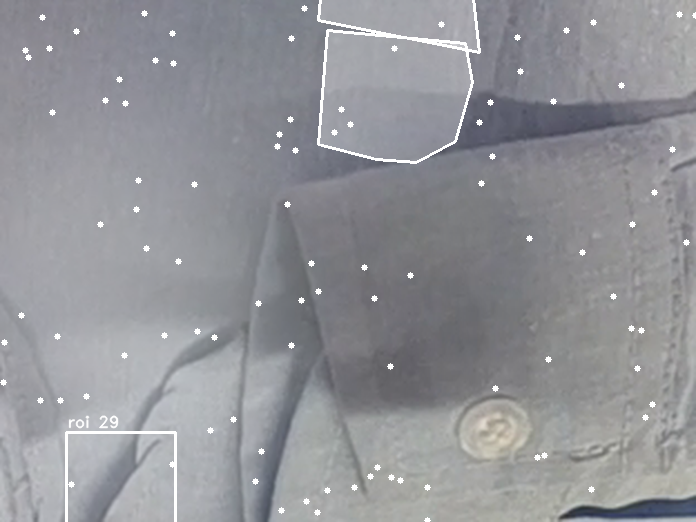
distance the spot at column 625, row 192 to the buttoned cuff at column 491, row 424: 0.045 meters
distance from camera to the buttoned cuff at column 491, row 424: 0.129 meters
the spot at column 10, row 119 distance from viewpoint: 0.108 meters
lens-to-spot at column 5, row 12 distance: 0.103 meters
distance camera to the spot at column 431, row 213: 0.116 meters
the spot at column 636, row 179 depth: 0.119 meters
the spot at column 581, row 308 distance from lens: 0.125 meters
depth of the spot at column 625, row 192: 0.119 meters
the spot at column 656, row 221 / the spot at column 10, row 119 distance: 0.106 meters
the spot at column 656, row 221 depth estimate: 0.122 meters
